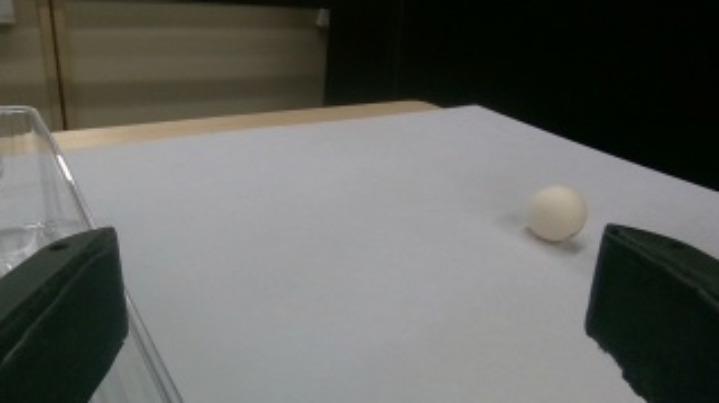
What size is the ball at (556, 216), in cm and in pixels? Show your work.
True size ≈ 4.1 cm
Edge pixels: (556, 185), (556, 244)
Size in the image = 244 − 185 = 59 px
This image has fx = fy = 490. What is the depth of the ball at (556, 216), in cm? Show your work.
Distance from the camera = focal length × true size / size in the image = 490 × 4.1 / 59 = 34.1 cm
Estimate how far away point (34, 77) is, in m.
1.382
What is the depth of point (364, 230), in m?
0.340
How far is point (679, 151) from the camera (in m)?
0.766
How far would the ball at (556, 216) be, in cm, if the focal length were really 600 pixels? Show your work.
Distance from the camera = focal length × true size / size in the image = 600 × 4.1 / 59 = 41.7 cm
